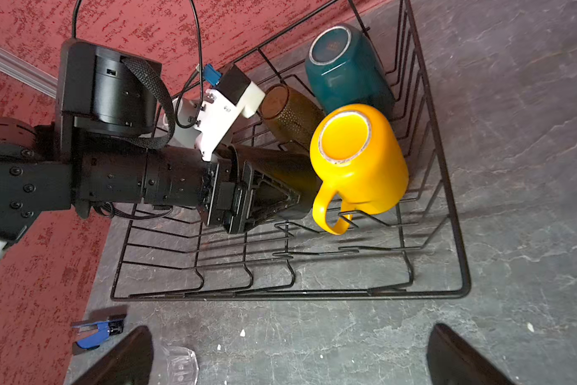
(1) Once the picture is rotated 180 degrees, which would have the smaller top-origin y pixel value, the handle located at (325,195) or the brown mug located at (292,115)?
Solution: the handle
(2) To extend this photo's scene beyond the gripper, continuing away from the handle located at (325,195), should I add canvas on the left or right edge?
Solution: left
